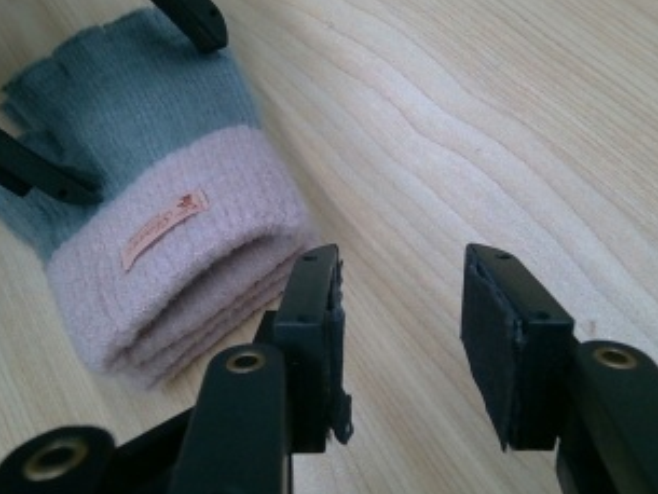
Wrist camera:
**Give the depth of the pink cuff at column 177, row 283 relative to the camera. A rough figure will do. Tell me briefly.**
6 in.

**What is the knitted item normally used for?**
Keeping hands warm

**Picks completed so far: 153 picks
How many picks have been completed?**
153 picks have been completed.

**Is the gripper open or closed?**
The gripper is open.

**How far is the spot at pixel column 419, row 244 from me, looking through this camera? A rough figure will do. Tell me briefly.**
I'd estimate 7 in.

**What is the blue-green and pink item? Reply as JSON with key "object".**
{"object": "glove"}

